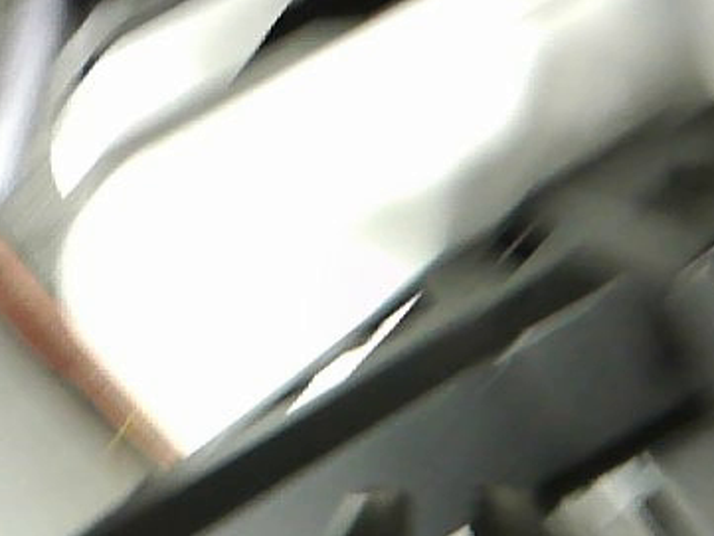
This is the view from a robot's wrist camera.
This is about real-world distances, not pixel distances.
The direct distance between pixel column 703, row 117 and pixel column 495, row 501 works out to 0.20 m.
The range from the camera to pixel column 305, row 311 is 0.27 m.
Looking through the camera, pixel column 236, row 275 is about 0.26 m away.
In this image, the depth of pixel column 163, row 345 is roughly 0.26 m.
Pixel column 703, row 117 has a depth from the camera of 0.27 m.
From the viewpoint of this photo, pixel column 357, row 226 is 0.26 m away.
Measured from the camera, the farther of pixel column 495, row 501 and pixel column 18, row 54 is pixel column 18, row 54.
